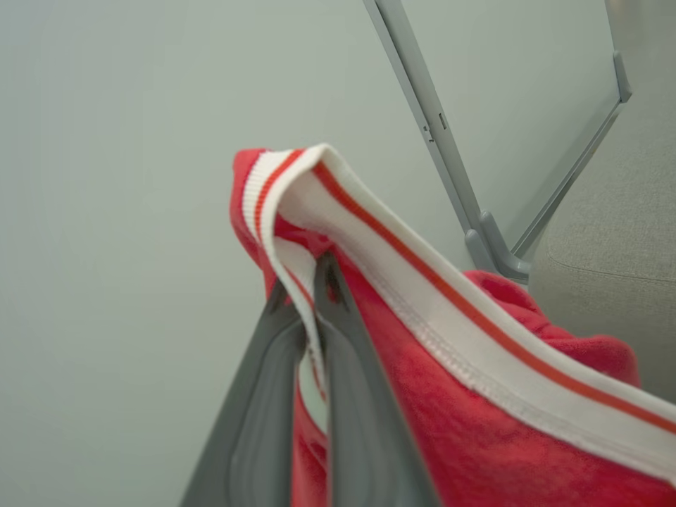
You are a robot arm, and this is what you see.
Which is closest to the camera between the surface at (395, 200) and the surface at (653, 267)?
[1] the surface at (395, 200)
[2] the surface at (653, 267)
[2]

Camera-to-surface at (159, 255) range?
[1] 413 millimeters
[2] 789 millimeters
[1]

From the viewpoint of this shot, is the surface at (5, 278) under 200 millimeters away?
[1] No
[2] Yes
[1]

Seen from the camera, which is farther off, the surface at (82, 210) or the surface at (222, 277)?
[1] the surface at (82, 210)
[2] the surface at (222, 277)
[2]

Give the depth of the surface at (209, 238) relative to the camera.
[1] 452 millimeters
[2] 920 millimeters
[1]

